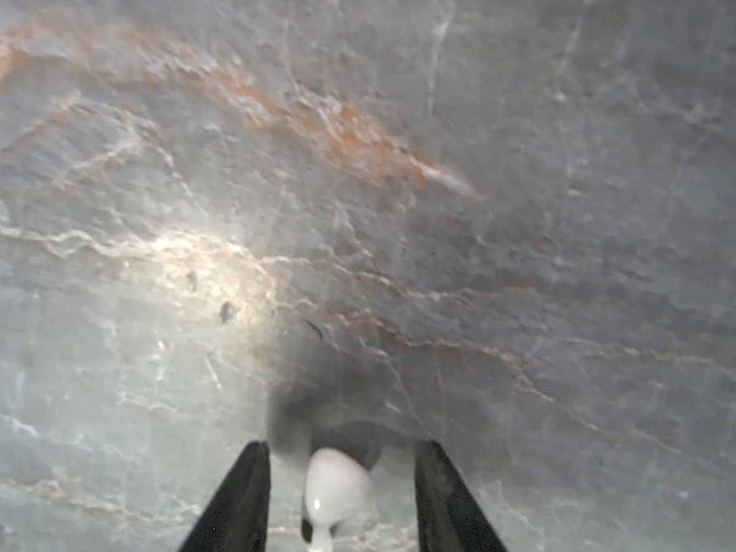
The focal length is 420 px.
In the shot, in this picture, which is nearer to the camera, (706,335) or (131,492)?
(706,335)

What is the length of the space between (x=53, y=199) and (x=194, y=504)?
0.079 metres

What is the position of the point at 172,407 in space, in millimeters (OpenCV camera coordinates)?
(-47, 29, 102)

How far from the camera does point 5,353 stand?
9.8cm

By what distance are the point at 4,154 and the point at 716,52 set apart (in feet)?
0.444

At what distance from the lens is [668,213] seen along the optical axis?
8.2 cm

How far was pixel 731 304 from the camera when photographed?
0.288ft

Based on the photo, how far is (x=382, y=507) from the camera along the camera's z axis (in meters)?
0.110

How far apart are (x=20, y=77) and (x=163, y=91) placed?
30 mm

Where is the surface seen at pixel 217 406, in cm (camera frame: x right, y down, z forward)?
(-3.6, 2.9, 10.1)

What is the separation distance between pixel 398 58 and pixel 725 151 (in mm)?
60

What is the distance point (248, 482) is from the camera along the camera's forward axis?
0.082 m

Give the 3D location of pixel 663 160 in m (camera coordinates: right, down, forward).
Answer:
(0.053, -0.020, 0.078)

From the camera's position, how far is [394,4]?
7.0 cm

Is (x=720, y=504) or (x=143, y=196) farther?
(x=720, y=504)

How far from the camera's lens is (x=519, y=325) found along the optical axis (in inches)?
3.58

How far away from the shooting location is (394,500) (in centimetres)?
10.9

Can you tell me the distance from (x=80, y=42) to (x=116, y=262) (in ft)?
0.138

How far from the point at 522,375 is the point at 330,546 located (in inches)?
2.36

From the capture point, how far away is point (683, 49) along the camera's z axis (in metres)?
0.072
